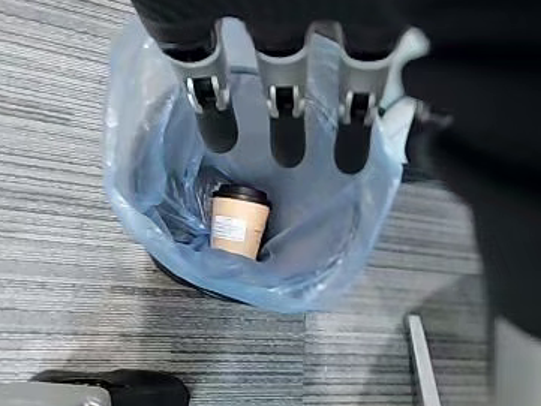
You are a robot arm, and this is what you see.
Q1. Need the closer of the spot at pixel x=50, y=75 and the spot at pixel x=233, y=5 to the camera. Return JSON.
A1. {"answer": "spot at pixel x=233, y=5"}

Q2. What's farther from the viewpoint: the spot at pixel x=276, y=26 or the spot at pixel x=5, y=20? Return JSON.
A2. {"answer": "spot at pixel x=5, y=20"}

Q3. I need to know: is the spot at pixel x=75, y=228 nearer the camera than the spot at pixel x=212, y=30 is? Return JSON.
A3. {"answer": false}

